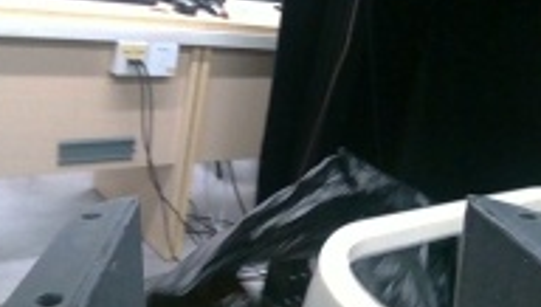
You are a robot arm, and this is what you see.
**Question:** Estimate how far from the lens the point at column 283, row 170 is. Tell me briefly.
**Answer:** 1.65 m from the camera.

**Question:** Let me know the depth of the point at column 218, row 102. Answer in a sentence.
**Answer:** It's about 1.77 m away.

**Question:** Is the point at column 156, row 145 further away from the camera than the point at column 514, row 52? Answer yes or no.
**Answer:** yes

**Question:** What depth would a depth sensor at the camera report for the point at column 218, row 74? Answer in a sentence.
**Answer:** I'd estimate 1.73 m.

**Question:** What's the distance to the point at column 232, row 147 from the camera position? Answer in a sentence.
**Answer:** That's 1.87 m.

